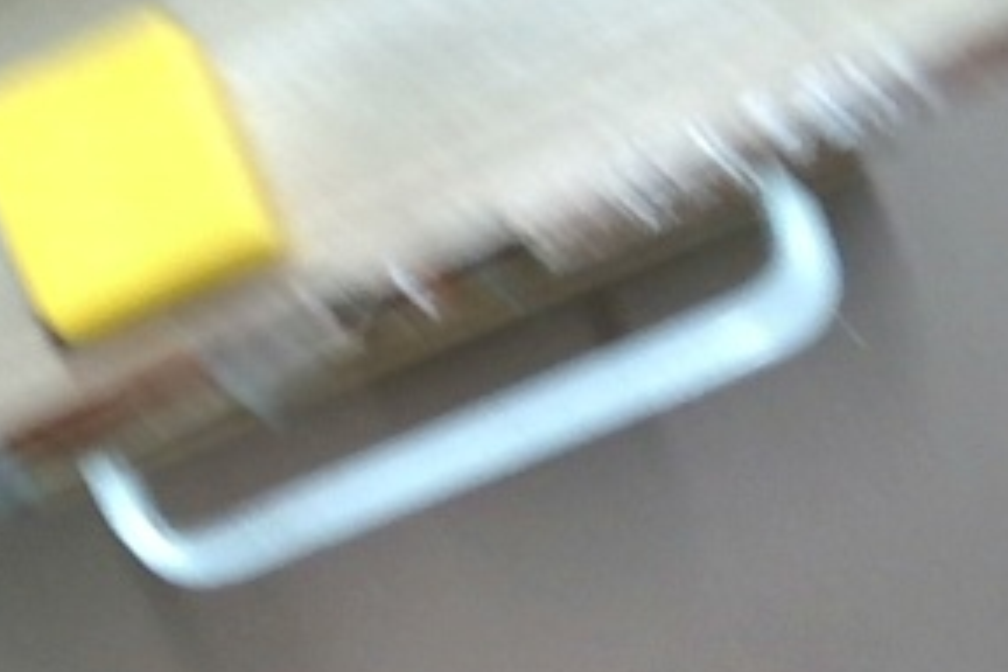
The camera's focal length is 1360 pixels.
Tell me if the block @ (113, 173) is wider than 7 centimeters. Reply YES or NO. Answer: NO
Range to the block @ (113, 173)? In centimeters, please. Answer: approximately 26.5 centimeters
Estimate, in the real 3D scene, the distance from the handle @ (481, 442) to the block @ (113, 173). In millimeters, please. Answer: approximately 91 millimeters
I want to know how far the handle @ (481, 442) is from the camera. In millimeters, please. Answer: approximately 288 millimeters
